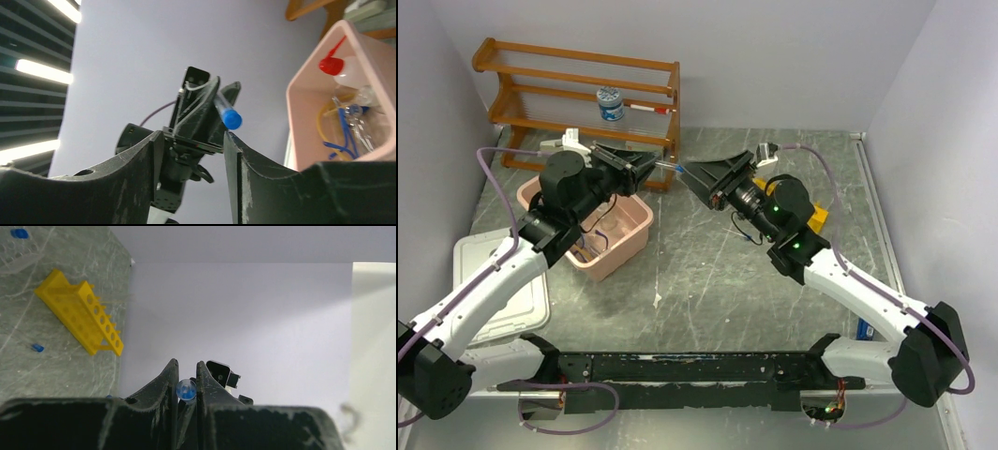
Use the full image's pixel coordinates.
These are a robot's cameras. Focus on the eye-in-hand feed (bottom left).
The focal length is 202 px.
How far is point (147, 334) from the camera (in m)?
0.823
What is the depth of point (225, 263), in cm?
82.9
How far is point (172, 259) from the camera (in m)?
0.826
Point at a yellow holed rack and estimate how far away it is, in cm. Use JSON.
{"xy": [80, 317], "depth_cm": 50.6}
